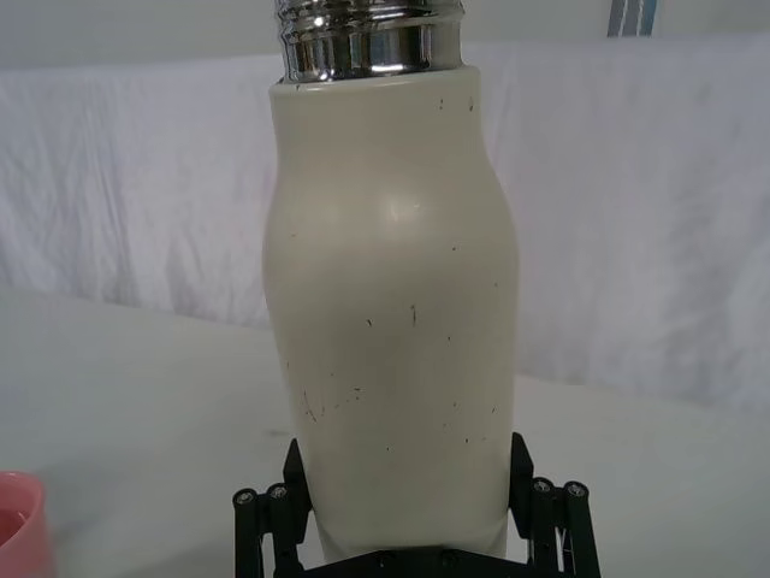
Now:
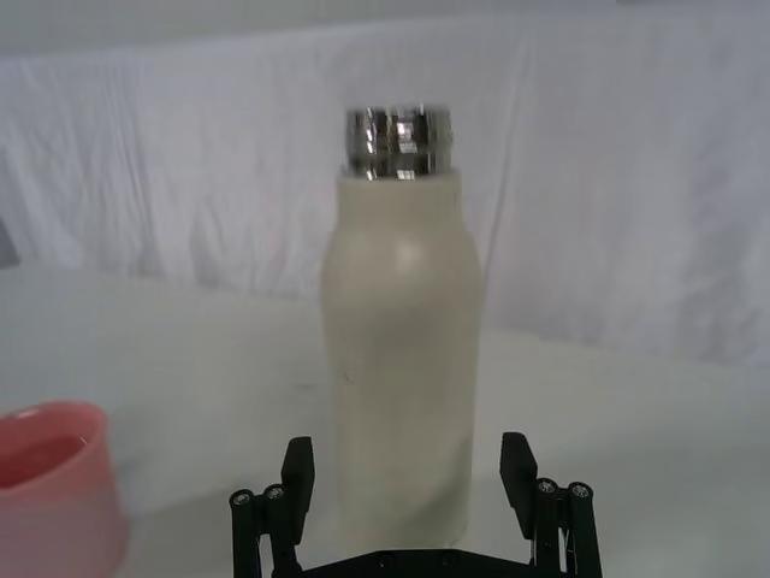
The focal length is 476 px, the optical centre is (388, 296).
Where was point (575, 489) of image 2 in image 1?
on the gripper
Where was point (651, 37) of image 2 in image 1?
[635, 72]
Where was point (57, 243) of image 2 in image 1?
[29, 265]
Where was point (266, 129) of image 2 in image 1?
[245, 154]
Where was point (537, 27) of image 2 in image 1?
[520, 58]
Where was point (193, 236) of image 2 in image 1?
[170, 261]
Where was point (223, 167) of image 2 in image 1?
[201, 192]
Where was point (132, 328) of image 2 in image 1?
[101, 361]
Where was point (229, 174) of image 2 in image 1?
[207, 198]
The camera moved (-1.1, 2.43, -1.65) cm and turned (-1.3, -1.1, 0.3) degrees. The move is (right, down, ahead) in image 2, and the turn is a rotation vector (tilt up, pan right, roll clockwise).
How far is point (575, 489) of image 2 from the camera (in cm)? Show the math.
Same point in image 1: it moves with the camera, so can't triangulate
Estimated depth ≈ 14.6 cm
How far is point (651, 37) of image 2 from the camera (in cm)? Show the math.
Same point in image 1: (635, 72)
Lens distortion: small
Corrected for the turn = (635, 72) rotated by (1.3, 1.1, -0.3) degrees = (648, 55)
Disparity in y = 55 - 37 = 18 px
Pixels from centre = 55 - 296 = -241 px
Depth = (focal length * move down - pixels from centre * move ahead) / disparity = (476 * 2.43 - (-241) * (-1.65)) / 18 = (1156.68 - 397.65) / 18 = 759.03 / 18 = 42.2 cm
